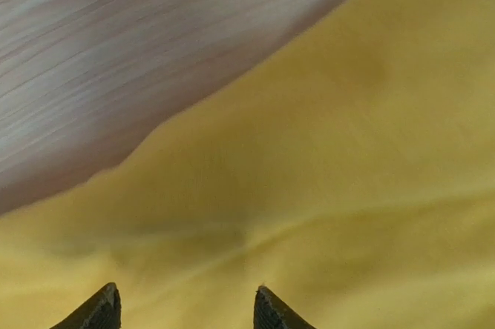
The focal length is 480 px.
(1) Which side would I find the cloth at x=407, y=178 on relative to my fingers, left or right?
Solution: The cloth is positioned to the gripper's right.
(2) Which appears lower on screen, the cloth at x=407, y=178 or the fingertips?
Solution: In the image, the fingertips appear lower than the cloth at x=407, y=178.
